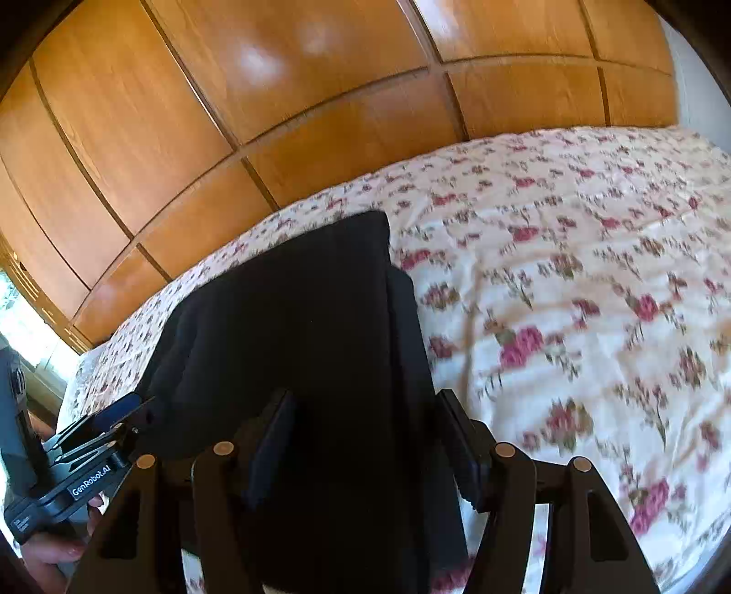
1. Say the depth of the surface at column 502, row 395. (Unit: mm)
Close to 126 millimetres.
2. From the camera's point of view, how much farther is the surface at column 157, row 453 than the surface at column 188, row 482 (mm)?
Estimated 81 millimetres.
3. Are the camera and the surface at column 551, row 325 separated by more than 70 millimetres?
yes
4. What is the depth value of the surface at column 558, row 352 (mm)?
126 millimetres from the camera.
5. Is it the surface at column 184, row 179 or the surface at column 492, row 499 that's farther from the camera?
Farther: the surface at column 184, row 179
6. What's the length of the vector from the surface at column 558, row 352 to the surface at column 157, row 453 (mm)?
It's about 262 millimetres.
